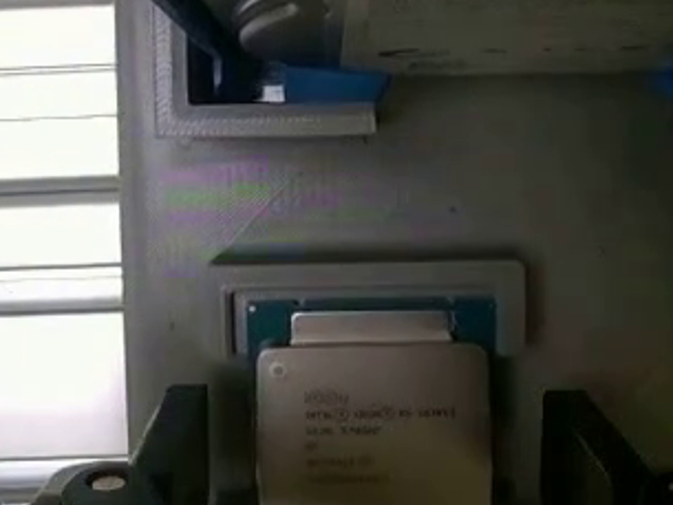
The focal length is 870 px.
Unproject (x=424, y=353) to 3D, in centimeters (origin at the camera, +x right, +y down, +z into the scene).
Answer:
(1.6, 1.8, 15.8)

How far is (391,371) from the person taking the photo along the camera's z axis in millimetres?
158

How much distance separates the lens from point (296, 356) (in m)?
0.157

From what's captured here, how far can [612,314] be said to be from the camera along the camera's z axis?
0.169 m

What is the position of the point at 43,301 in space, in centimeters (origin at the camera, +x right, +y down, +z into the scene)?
(-6.0, 1.0, 17.6)

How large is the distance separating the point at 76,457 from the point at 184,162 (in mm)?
66

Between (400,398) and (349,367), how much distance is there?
11 millimetres

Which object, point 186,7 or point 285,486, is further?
point 285,486

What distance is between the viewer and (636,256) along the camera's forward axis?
0.550ft

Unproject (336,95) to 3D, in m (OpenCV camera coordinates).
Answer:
(0.000, -0.028, 0.153)

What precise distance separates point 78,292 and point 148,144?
35 millimetres

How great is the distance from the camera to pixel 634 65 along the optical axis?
14.7 centimetres

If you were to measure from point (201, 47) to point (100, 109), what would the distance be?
0.050 m

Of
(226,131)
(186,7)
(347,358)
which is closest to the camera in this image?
(186,7)

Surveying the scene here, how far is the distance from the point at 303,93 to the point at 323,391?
0.175 feet

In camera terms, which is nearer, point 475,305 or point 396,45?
point 396,45

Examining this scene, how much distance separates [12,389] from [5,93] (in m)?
0.060

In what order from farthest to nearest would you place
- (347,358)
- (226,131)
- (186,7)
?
(347,358)
(226,131)
(186,7)

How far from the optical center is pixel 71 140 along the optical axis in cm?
17.0

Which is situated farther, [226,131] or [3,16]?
[3,16]

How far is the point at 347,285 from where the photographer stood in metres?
0.160

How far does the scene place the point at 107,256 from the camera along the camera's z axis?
174mm

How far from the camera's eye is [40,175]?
0.172m
